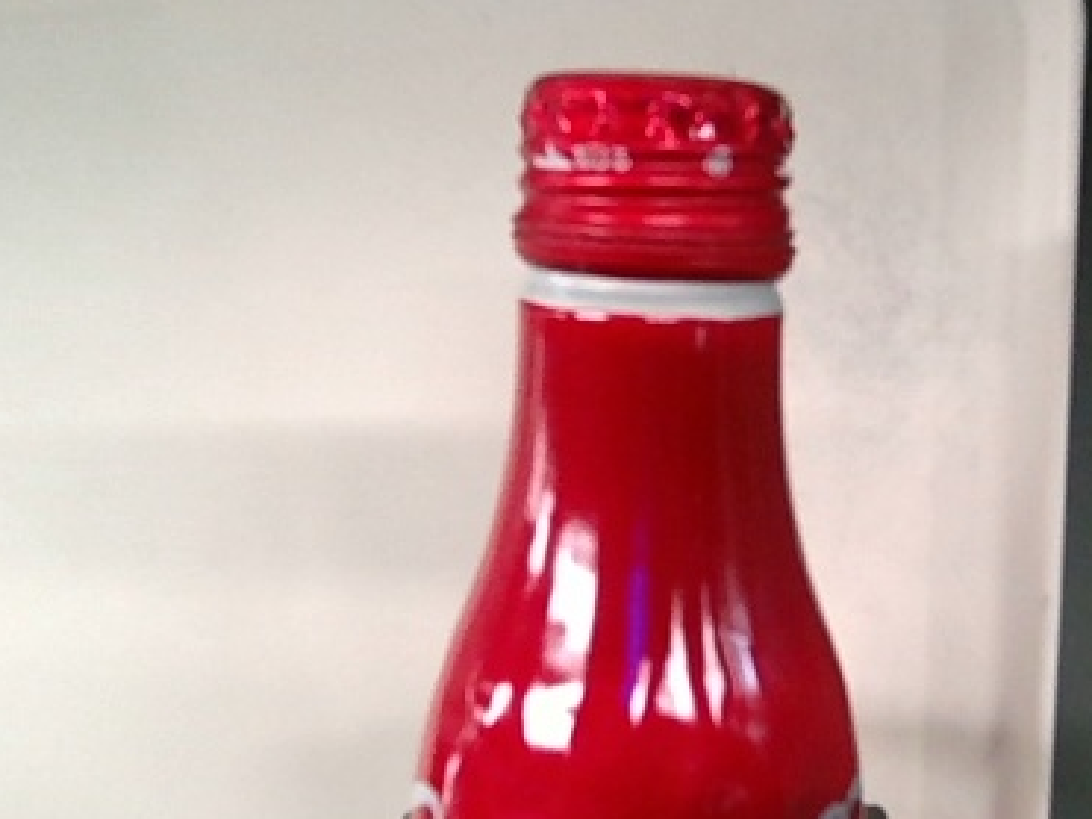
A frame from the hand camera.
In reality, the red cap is 2.4 cm wide.
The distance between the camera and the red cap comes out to 10.0 cm.
